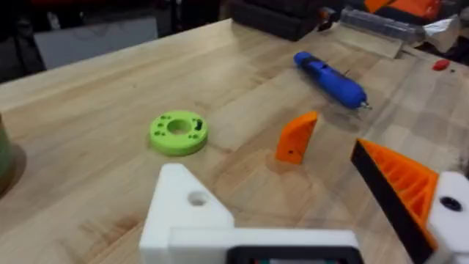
**Width across the green disc, please. Report lengths in cm.**
8.6

**7cm: is the blue screwdriver wider than that?**
no

**Roughly how far is the blue screwdriver seen at (339,86) from the green disc seen at (178,128) in the actual scene (cm)?**
32.5

